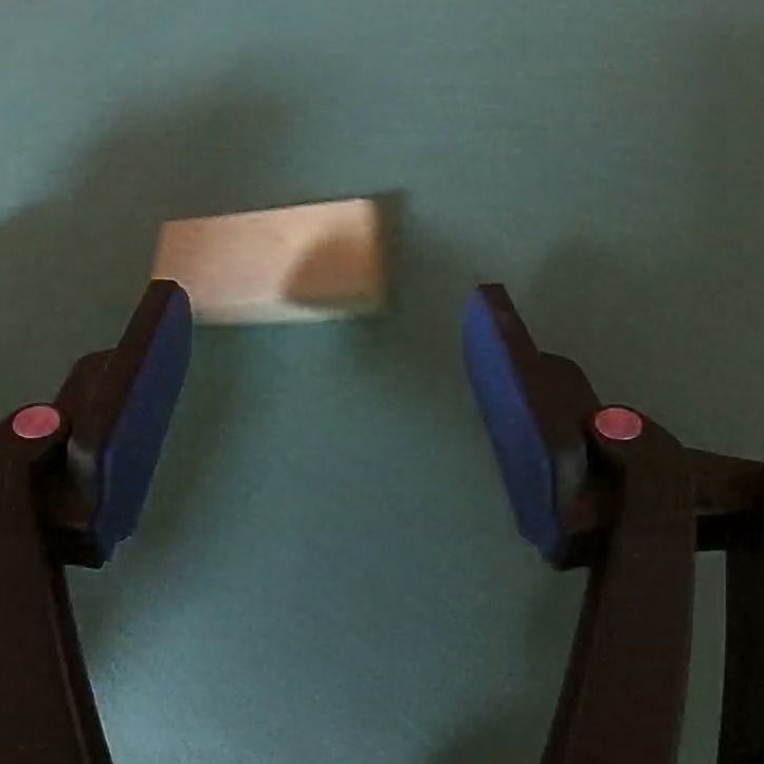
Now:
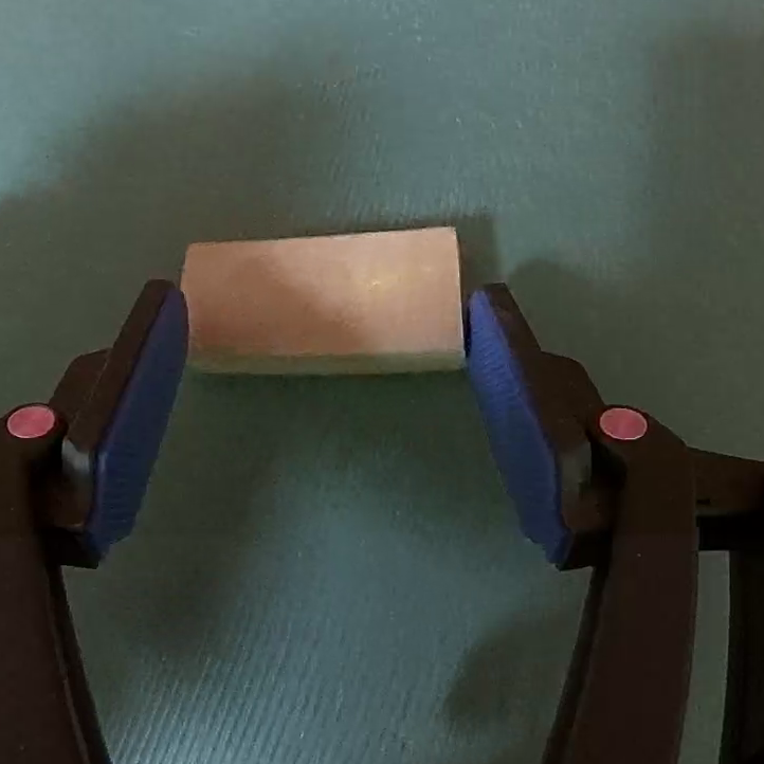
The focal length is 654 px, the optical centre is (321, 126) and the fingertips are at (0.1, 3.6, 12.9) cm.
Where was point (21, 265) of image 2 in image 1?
[28, 264]
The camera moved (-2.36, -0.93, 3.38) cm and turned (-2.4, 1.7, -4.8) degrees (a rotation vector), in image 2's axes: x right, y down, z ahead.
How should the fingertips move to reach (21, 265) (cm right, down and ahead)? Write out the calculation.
Same point in image 1: (28, 264)
Lens distortion: large, but it has little effect on this depth
Corrected for the turn = (28, 264) rotated by (2.4, -1.7, 4.8) degrees = (-3, 211)
Shift in y = 211 - 265 = -54 px
Pixels from centre = 211 - 126 = 85 px
Depth = (focal length * move down - pixels from centre * move ahead) / shift = (654 * (-0.93) - 85 * 3.38) / (-54) = (-608.22 - 287.3) / (-54) = -895.52 / (-54) = 16.6 cm
Right of the camera: about -8.4 cm
Down from the camera: about 3.9 cm
From the fingertips = (right, down, depth) - fingertips = (-8.4, 3.9, 16.6) - (0.1, 3.6, 12.9) = (-8.5, 0.3, 3.7) cm
If I closed now, would that point be between the fingertips? no
